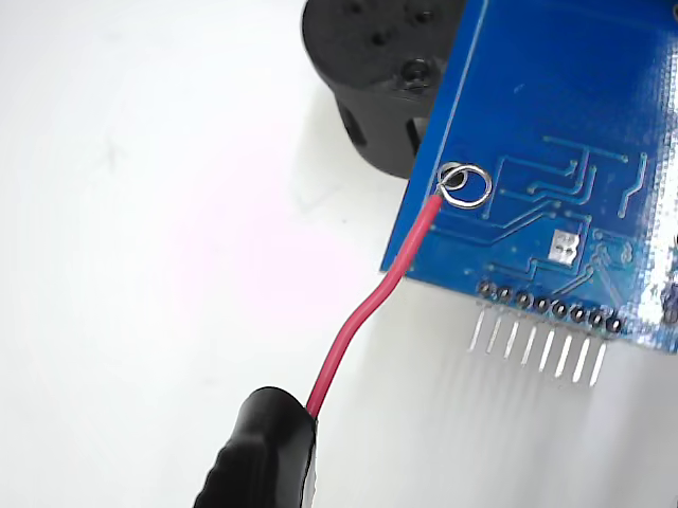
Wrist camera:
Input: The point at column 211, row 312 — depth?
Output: Depth: 12.0 in.
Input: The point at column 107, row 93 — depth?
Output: Depth: 13.9 in.
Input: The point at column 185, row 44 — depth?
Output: Depth: 13.8 in.
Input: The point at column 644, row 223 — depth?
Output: Depth: 7.9 in.
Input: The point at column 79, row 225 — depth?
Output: Depth: 13.1 in.
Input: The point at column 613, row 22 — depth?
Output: Depth: 8.7 in.
